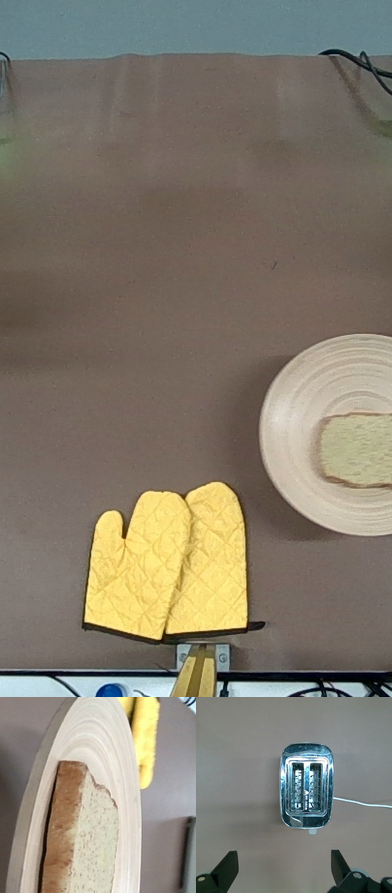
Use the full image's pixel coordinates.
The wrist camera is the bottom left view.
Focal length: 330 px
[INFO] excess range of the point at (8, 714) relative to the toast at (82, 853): 13.6cm
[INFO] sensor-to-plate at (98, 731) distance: 26.9cm
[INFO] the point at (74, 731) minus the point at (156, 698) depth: -43.9cm
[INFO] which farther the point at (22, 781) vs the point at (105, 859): The point at (22, 781)
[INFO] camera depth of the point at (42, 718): 40.9cm
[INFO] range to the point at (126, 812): 35.8cm
